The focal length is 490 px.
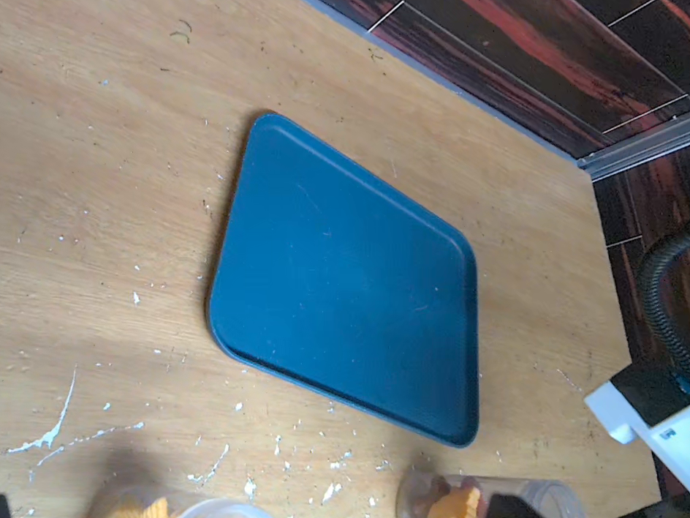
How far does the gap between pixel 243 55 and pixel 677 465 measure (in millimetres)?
421

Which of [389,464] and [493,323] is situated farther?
[493,323]

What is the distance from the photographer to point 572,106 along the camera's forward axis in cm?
79.8

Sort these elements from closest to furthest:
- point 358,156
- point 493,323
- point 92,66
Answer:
1. point 92,66
2. point 358,156
3. point 493,323

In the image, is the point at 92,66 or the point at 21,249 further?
the point at 92,66

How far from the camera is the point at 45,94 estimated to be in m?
0.315

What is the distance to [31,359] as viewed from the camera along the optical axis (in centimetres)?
26.9

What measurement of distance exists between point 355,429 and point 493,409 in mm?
198

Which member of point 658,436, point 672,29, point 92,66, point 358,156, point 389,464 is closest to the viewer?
point 658,436

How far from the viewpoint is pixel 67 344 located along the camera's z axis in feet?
0.939

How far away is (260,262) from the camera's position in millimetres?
407

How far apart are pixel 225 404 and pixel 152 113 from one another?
0.729ft

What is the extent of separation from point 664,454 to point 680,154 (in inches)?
26.97

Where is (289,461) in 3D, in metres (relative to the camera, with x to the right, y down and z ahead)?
(-0.045, 0.145, 0.381)

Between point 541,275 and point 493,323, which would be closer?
point 493,323

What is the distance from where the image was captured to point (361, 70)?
1.883 feet

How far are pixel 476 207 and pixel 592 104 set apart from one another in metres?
0.281

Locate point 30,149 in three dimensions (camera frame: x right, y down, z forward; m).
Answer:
(-0.215, -0.070, 0.298)

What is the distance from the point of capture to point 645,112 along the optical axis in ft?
2.721

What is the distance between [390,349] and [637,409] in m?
0.205

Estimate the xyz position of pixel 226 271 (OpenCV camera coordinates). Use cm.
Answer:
(-9.5, 1.0, 38.0)

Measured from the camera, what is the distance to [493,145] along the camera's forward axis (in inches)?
28.43

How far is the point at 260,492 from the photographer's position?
358 mm
